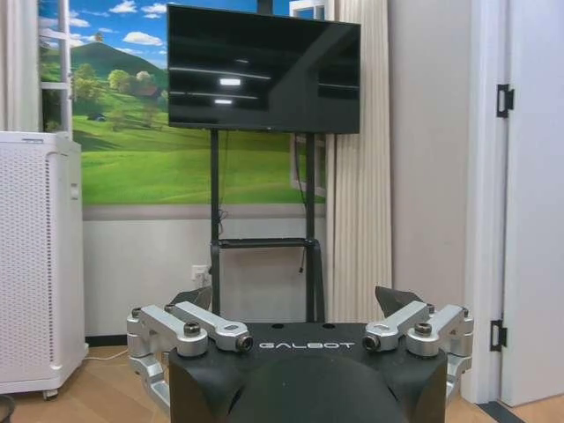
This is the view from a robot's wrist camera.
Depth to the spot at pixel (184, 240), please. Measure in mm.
1885 millimeters

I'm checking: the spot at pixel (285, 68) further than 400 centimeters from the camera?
no

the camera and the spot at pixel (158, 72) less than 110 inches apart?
yes

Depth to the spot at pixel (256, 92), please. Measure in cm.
165.3 centimeters

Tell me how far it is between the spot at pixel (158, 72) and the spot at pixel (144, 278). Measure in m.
1.100 meters

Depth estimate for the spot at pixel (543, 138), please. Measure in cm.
131.8 centimeters

